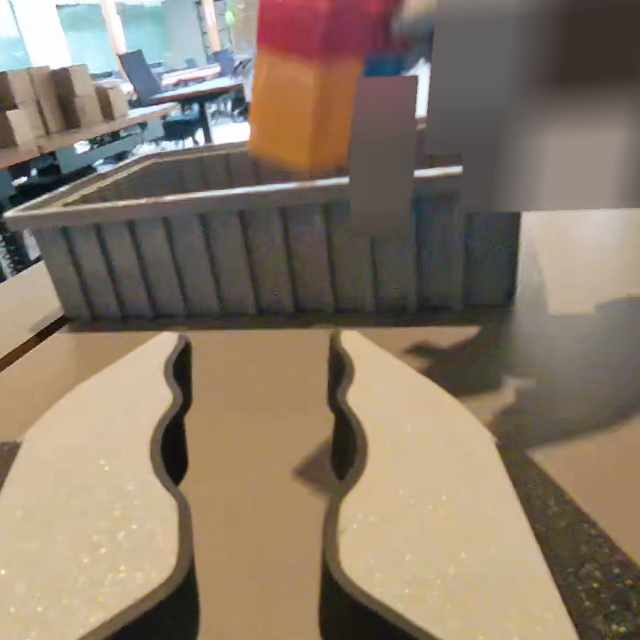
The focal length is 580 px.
Question: camera to point x=309, y=48 distance pls
Answer in a sentence.
Answer: In this image, the depth of point x=309, y=48 is roughly 222 mm.

Question: Give an estimate of the distance between point x=309, y=48 and point x=277, y=17. Answer in a sentence.
Answer: Point x=309, y=48 and point x=277, y=17 sit about 16 mm from each other.

Question: Which of these is closer to the viewer: point x=277, y=17 or point x=169, y=626? Answer in a sentence.
Answer: For point x=277, y=17 versus point x=169, y=626, closer to the camera is point x=169, y=626.

Question: What's the front-to-back distance from point x=513, y=511 to point x=1, y=346, relative to the camera? Answer in a sentence.
Answer: Subtracting the depth of point x=513, y=511 from that of point x=1, y=346 gives 402 mm.

Question: Would you say point x=273, y=132 is behind point x=8, y=159, depth-wise, from the camera's view? True or false?
Answer: False.

Question: Measure point x=513, y=511 to point x=273, y=132, straight line. Answer in a sentence.
Answer: A straight line from point x=513, y=511 to point x=273, y=132 would be 192 mm long.

